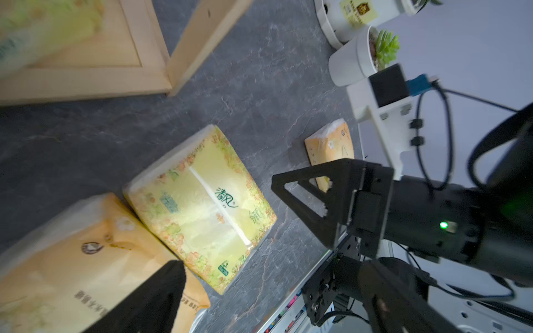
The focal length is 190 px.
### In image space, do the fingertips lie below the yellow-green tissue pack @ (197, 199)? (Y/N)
Y

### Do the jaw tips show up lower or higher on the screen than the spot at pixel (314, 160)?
lower

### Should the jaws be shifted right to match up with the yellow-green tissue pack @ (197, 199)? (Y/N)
N

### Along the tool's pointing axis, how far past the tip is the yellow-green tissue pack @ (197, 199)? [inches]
2.9 inches

